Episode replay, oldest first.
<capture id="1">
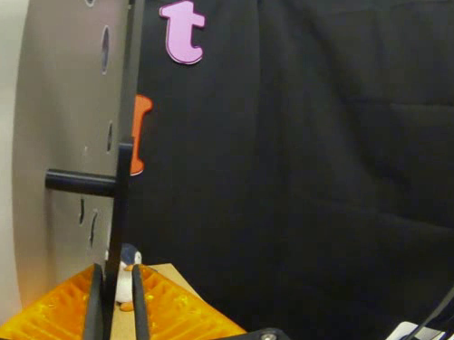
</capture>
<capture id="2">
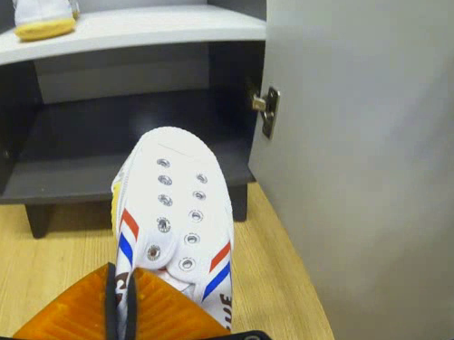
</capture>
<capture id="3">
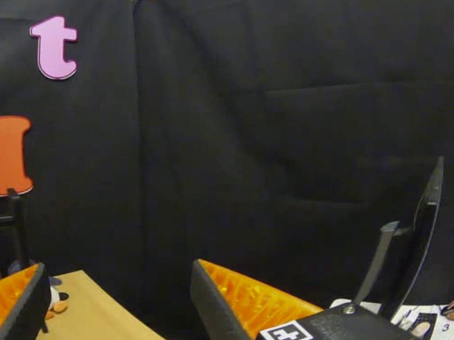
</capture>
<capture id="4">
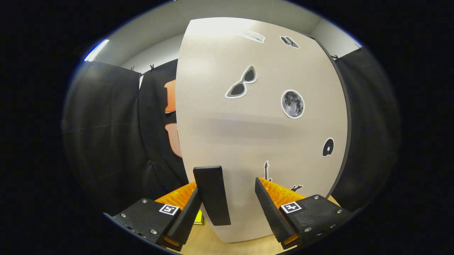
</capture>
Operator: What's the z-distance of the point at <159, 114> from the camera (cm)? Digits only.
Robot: 76.0
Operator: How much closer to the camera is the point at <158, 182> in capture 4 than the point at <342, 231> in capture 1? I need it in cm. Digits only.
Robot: 25.5
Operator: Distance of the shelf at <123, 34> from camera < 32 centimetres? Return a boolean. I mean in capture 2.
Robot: True
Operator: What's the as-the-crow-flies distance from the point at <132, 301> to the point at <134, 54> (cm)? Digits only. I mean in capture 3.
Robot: 134.3
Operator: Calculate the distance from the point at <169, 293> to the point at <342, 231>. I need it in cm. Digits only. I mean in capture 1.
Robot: 102.2
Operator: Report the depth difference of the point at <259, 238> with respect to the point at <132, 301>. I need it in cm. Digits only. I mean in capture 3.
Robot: -27.1
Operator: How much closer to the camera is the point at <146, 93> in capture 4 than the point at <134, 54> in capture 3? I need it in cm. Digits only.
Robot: 36.4
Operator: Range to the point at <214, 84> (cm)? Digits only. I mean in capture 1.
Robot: 108.8
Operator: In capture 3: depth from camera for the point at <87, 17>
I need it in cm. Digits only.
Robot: 94.6
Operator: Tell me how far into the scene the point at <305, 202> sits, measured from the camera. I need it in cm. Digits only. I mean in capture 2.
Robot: 31.1
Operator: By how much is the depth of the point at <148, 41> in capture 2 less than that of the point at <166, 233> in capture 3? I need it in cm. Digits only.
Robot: 99.0
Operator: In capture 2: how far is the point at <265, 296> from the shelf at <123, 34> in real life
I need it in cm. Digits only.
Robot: 38.5
